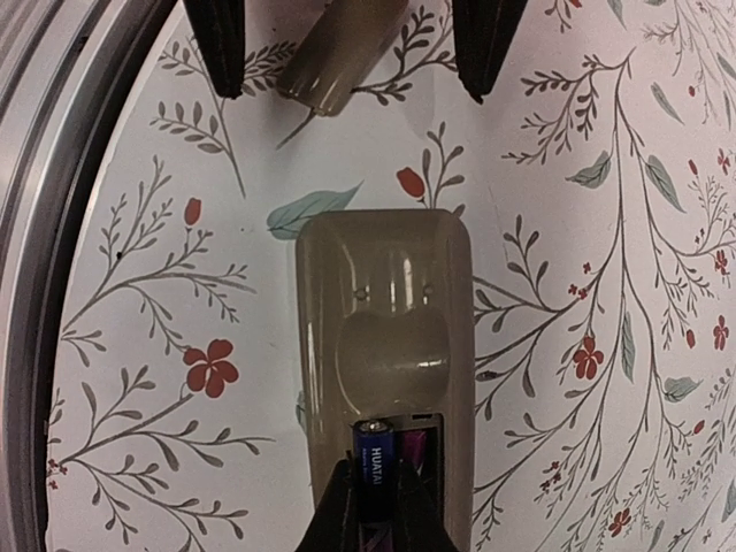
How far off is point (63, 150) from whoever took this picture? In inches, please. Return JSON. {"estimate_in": 4.3}
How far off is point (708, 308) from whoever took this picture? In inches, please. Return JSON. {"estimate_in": 5.5}
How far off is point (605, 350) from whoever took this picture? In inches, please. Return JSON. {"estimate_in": 5.1}
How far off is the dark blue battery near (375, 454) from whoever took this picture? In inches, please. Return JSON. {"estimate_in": 3.4}
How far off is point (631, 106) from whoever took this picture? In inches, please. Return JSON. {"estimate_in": 5.5}
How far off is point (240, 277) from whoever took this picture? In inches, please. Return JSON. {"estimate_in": 4.5}
